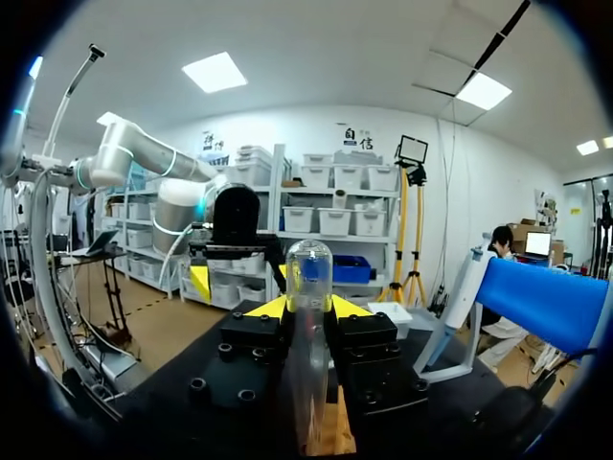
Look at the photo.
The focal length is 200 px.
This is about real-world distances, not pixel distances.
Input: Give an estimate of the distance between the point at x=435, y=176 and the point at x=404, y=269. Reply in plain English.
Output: Somewhere around 4.1 ft.
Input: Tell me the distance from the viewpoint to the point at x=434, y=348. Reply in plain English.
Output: The camera is 0.8 ft from the point at x=434, y=348.
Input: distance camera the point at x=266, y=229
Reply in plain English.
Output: I'd estimate 6.6 ft.
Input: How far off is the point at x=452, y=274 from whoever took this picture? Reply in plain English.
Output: Looks like 6.9 ft.
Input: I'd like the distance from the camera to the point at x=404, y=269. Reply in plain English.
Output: 7.0 ft.
